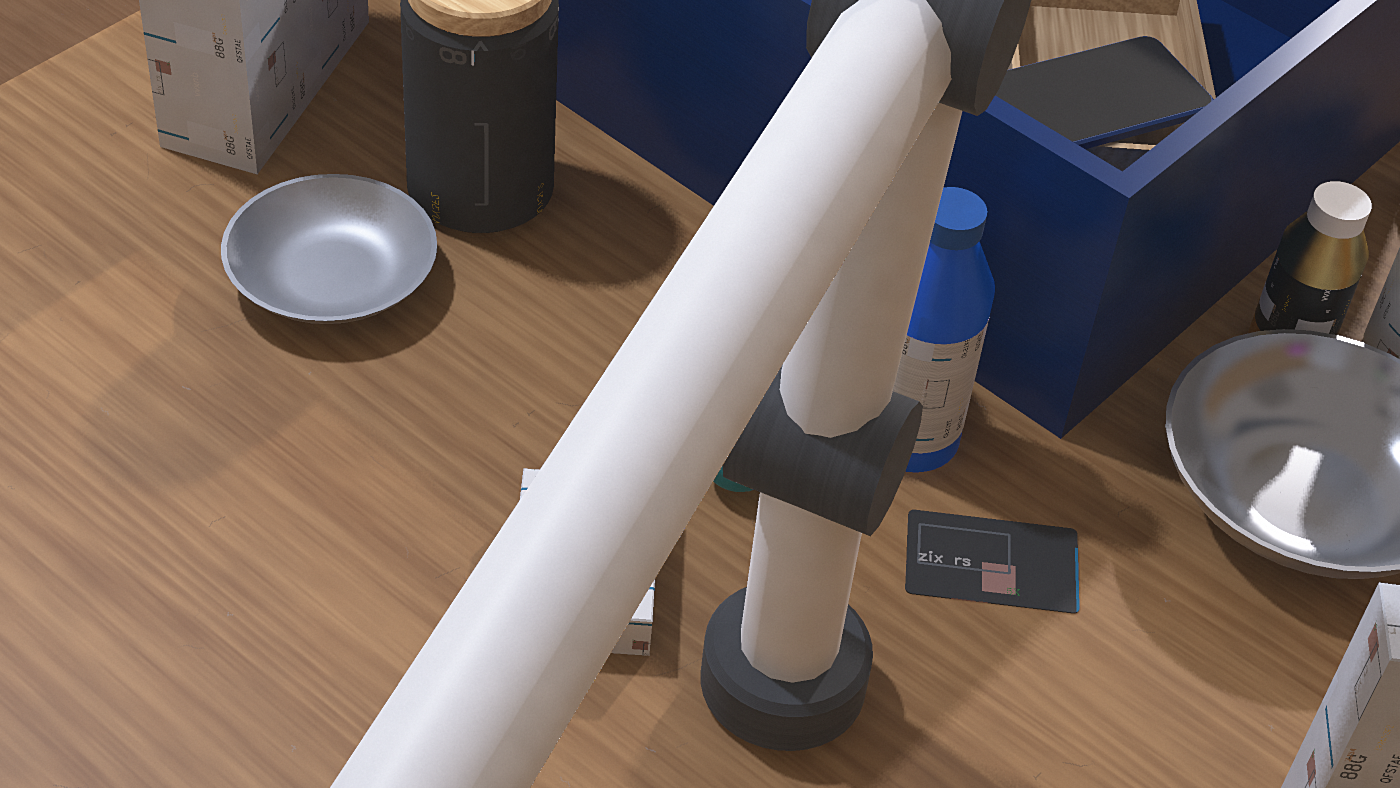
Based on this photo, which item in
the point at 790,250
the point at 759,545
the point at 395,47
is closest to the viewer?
the point at 790,250

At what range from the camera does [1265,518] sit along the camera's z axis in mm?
1122

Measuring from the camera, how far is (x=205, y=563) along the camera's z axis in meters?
1.060

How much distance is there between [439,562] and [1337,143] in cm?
56.4

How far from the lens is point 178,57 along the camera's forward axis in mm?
1206

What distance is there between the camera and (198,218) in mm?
1224

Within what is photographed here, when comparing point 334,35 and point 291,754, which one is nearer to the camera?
point 291,754

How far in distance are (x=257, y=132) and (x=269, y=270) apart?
3.59 inches

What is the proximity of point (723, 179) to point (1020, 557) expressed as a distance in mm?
289

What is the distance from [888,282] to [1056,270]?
280 millimetres

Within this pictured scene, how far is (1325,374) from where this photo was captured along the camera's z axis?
3.838 ft

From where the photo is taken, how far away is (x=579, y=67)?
1282 mm

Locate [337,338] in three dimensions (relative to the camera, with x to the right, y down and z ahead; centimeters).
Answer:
(-19.3, -3.0, 116.9)

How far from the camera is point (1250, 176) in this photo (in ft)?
3.790

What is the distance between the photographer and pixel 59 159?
1.249m

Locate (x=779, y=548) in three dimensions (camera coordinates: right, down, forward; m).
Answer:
(0.034, 0.066, 0.932)

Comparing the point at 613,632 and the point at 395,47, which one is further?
the point at 395,47

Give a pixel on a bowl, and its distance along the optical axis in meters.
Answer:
[329, 248], 1.209 meters
